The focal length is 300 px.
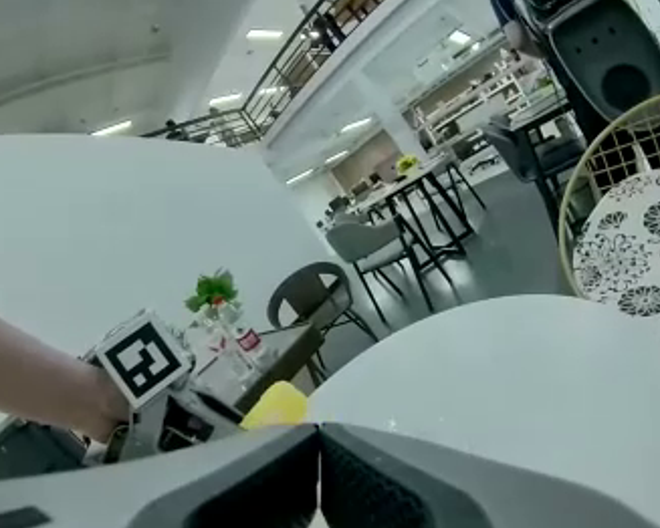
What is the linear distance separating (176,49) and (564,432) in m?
6.818

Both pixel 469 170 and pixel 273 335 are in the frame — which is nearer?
pixel 273 335

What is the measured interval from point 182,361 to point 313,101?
5.048m

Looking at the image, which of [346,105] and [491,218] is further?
[346,105]

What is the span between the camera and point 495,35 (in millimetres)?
3276

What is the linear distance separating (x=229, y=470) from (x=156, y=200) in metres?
3.082

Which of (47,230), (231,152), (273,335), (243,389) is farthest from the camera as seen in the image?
(231,152)

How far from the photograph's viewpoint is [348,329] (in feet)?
8.376

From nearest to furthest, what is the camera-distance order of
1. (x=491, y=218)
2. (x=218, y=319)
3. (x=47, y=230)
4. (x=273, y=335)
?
(x=218, y=319), (x=273, y=335), (x=47, y=230), (x=491, y=218)

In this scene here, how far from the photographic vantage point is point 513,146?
4.947ft

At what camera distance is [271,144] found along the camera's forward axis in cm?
519.0

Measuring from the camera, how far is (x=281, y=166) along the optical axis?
17.577 feet

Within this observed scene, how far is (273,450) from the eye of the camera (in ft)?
0.257

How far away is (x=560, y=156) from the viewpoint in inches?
58.87

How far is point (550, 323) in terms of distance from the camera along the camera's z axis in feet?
1.005

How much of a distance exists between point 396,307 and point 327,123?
3.689 meters

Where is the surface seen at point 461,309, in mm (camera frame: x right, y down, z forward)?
(208, 71, 459)

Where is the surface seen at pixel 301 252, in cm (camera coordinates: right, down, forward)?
(-33.3, -13.3, 357.3)

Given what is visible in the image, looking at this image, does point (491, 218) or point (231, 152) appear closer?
point (491, 218)

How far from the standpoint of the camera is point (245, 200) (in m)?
3.363

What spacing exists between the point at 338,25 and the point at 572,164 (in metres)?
4.322

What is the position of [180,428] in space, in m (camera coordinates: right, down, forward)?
(-0.147, 0.161, 0.258)

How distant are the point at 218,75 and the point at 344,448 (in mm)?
6784
